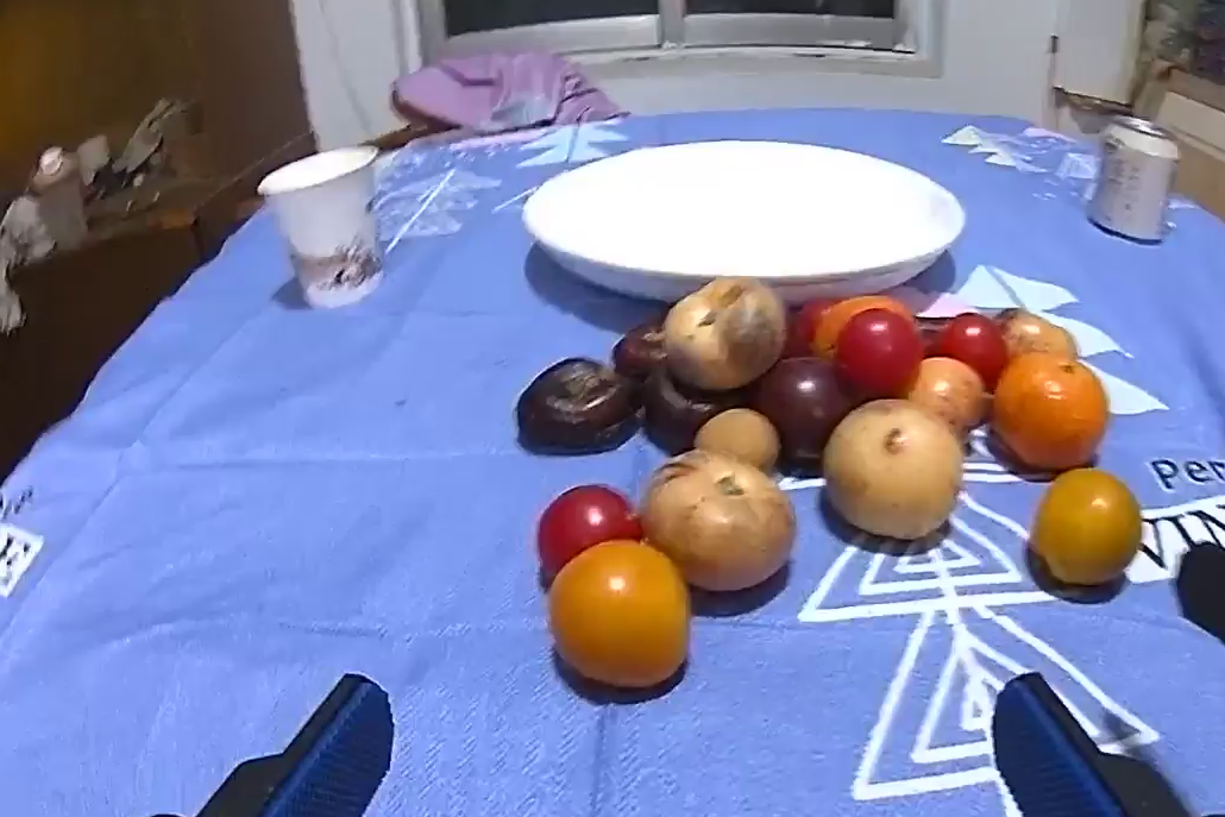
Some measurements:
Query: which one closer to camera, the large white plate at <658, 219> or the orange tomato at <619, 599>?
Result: the orange tomato
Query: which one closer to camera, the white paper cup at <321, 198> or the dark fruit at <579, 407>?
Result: the dark fruit
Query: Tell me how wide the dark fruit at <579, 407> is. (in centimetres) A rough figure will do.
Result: roughly 5 cm
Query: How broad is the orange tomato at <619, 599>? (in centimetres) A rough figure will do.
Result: roughly 4 cm
